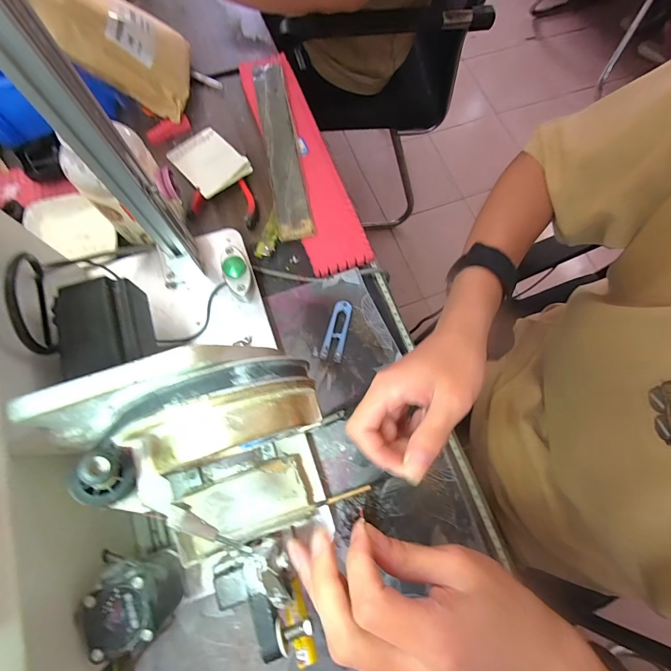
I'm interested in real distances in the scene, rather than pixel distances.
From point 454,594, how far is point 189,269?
14.62 inches

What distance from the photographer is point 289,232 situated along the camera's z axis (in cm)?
41.8

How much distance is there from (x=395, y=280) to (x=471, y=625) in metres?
1.07

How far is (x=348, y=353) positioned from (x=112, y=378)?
0.26 metres

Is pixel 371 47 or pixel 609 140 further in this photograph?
pixel 371 47

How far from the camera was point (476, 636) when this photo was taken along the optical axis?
169 millimetres

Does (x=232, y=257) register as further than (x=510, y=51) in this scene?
No

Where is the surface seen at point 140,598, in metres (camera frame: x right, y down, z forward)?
(-0.130, 0.175, 0.234)

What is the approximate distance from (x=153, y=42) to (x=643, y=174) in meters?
0.54

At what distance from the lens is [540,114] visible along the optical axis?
137.4 cm

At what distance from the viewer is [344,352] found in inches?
15.52

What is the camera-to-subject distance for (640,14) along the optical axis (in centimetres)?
124.7

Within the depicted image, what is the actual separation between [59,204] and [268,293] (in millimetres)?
268

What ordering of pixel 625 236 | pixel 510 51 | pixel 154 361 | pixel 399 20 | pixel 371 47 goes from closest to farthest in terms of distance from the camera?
pixel 154 361 < pixel 625 236 < pixel 399 20 < pixel 371 47 < pixel 510 51

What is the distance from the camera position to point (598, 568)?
398 mm

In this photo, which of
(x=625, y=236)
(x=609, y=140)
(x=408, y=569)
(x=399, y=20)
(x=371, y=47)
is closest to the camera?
(x=408, y=569)

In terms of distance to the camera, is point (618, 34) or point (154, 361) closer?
point (154, 361)

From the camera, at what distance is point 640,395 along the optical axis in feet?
0.89

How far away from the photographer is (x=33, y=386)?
25.4cm

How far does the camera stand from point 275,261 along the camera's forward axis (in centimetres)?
42.3

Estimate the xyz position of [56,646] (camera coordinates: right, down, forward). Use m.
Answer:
(-0.176, 0.196, 0.222)

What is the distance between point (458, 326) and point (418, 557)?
15.7 cm

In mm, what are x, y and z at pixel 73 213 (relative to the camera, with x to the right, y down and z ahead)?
(-310, -145, 416)
